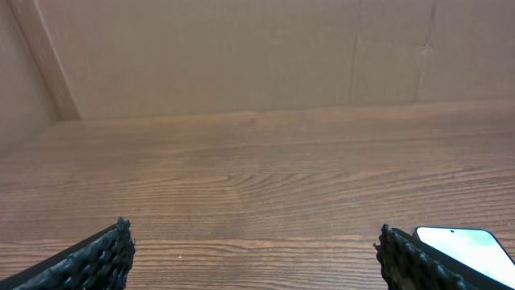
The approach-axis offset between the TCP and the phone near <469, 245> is 11.9 cm.
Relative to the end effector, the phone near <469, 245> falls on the right.
